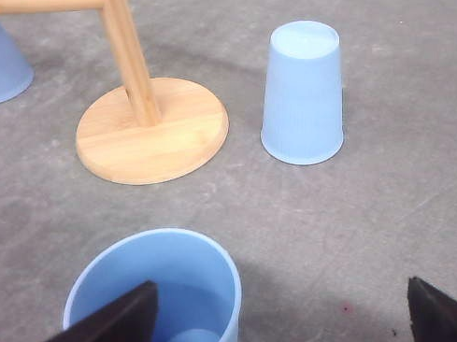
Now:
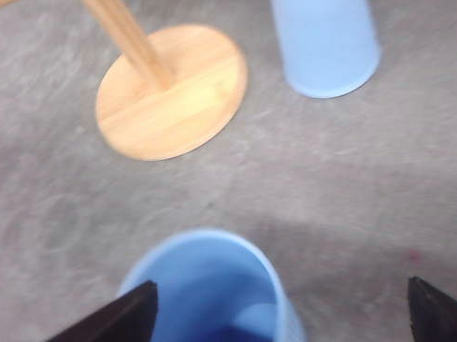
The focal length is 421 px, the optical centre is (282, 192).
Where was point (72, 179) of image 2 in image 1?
[34, 185]
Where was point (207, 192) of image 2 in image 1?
[168, 220]
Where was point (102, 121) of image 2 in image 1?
[81, 139]
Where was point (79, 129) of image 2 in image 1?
[55, 142]
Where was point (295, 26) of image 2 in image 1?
[281, 97]
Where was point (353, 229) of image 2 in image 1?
[297, 276]
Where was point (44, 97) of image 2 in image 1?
[26, 108]
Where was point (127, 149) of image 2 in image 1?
[99, 168]
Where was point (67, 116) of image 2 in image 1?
[46, 128]
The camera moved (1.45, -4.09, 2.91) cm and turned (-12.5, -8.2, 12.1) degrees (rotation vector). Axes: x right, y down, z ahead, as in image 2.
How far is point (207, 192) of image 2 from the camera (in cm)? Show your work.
Match in image 1: (168, 220)
Lens distortion: small
Without the rotation = (168, 220) rotated by (12.5, 8.2, -12.1) degrees = (229, 145)
Parallax in y = 145 - 192 = -47 px
Pixels from centre = 145 - 192 = -47 px
Depth = (focal length * move down - pixels from centre * move ahead) / parallax = (421 * (-4.09) - (-47) * 2.91) / (-47) = (-1721.89 - (-136.77)) / (-47) = -1585.12 / (-47) = 33.7 cm
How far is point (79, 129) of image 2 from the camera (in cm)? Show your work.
Match in image 1: (55, 142)
Lens distortion: small
Without the rotation = (55, 142) rotated by (12.5, 8.2, -12.1) degrees = (106, 94)
Parallax in y = 94 - 129 = -35 px
Pixels from centre = 94 - 192 = -98 px
Depth = (focal length * move down - pixels from centre * move ahead) / parallax = (421 * (-4.09) - (-98) * 2.91) / (-35) = (-1721.89 - (-285.18)) / (-35) = -1436.71 / (-35) = 41.0 cm
